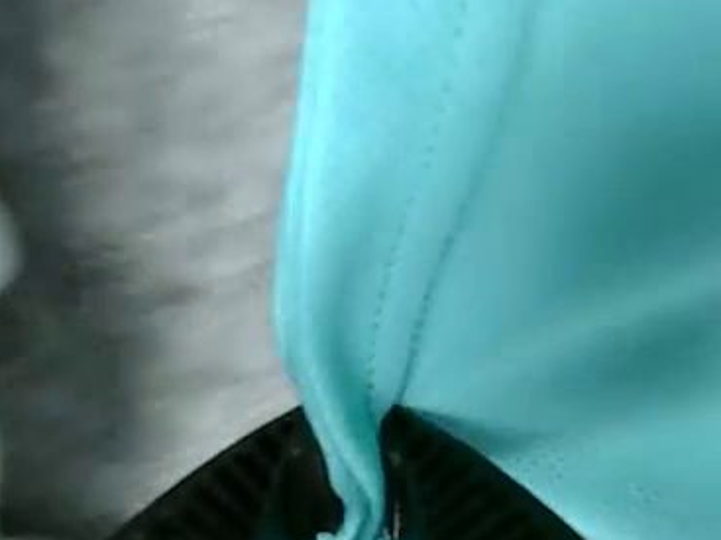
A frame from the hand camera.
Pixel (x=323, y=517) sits 12.1 centimeters from the camera.
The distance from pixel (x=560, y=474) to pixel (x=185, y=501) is 6.0 centimeters.
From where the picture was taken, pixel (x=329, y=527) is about 12.2 centimeters away.
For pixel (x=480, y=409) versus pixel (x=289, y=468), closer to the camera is pixel (x=289, y=468).
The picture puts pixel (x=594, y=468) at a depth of 13.5 centimeters.
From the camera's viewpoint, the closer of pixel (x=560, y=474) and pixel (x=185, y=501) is pixel (x=185, y=501).
